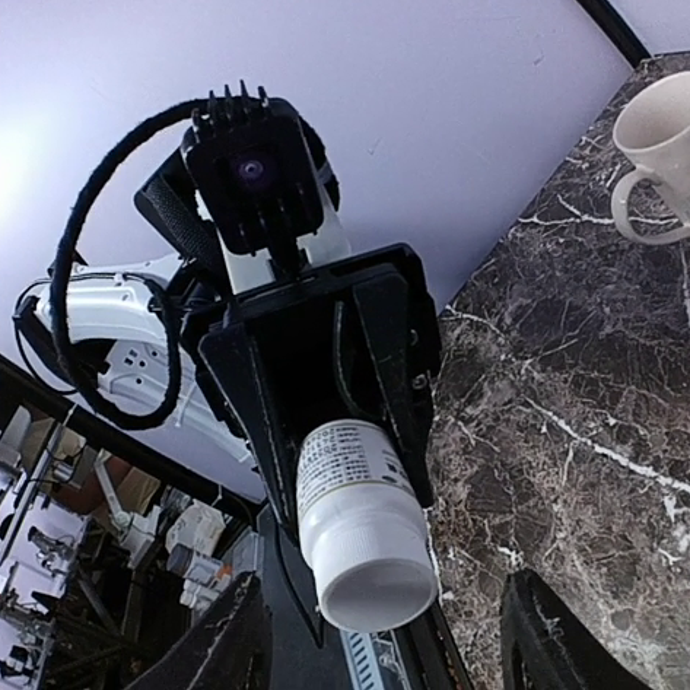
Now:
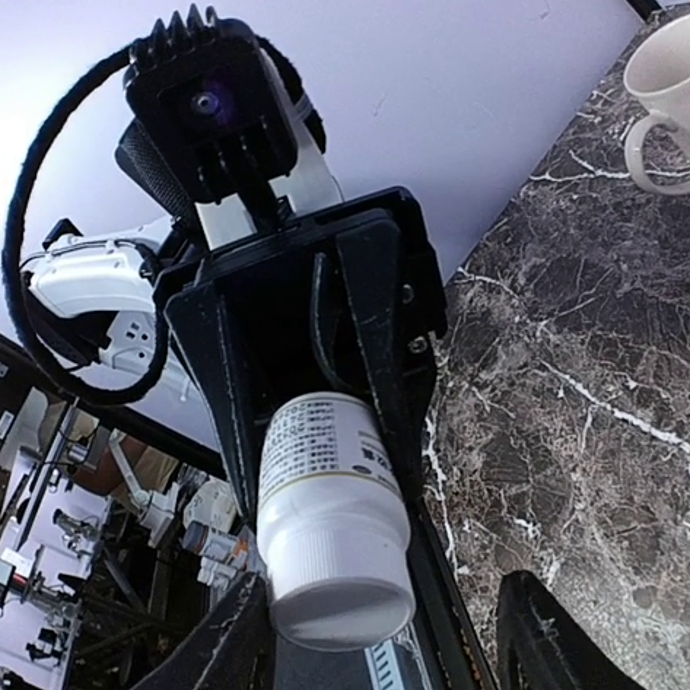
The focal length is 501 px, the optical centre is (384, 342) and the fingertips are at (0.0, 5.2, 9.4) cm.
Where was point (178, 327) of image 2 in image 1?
[214, 362]
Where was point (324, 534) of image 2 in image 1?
[365, 528]
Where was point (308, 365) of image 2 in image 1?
[330, 397]
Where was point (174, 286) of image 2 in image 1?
[201, 325]
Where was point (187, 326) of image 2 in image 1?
[222, 361]
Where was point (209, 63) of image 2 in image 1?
[260, 137]
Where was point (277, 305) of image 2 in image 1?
[303, 346]
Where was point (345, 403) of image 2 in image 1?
[366, 428]
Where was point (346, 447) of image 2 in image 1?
[374, 462]
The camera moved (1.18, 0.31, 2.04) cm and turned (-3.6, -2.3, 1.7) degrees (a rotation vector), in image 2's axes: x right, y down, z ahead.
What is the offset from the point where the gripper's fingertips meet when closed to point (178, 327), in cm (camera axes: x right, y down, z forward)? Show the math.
Match in image 1: (214, 362)
Lens distortion: small
With the camera's turn undone = (214, 362) rotated by (3.6, 2.3, -1.7) degrees = (236, 335)
Shift in x = 236 - 178 = 58 px
Pixels from centre = 236 - 384 = -148 px
Depth = (focal length × move right - pixels from centre × move ahead) / shift = (501 × 1.18 - (-148) × 2.04) / 58 = (591.18 - (-301.92)) / 58 = 893.1 / 58 = 15.4 cm
Right of the camera ≈ -6.7 cm
Down from the camera ≈ -0.5 cm
Offset = (right, down, depth) - fingertips = (-6.7, -0.5, 15.4) - (0.0, 5.2, 9.4) = (-6.7, -5.7, 6.0) cm
If I closed now, would that point be between the fingertips? no
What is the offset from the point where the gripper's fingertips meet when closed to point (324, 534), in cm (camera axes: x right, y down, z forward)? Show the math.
Match in image 1: (365, 528)
Lens distortion: small
With the camera's turn undone = (365, 528) rotated by (3.6, 2.3, -1.7) degrees = (390, 493)
Shift in x = 390 - 324 = 66 px
Pixels from centre = 390 - 384 = 6 px
Depth = (focal length × move right - pixels from centre × move ahead) / shift = (501 × 1.18 - 6 × 2.04) / 66 = (591.18 - 12.24) / 66 = 578.94 / 66 = 8.8 cm
Right of the camera ≈ -1.1 cm
Down from the camera ≈ 3.6 cm
Offset = (right, down, depth) - fingertips = (-1.1, 3.6, 8.8) - (0.0, 5.2, 9.4) = (-1.1, -1.6, -0.6) cm
If I closed now, would that point be between the fingertips? maybe
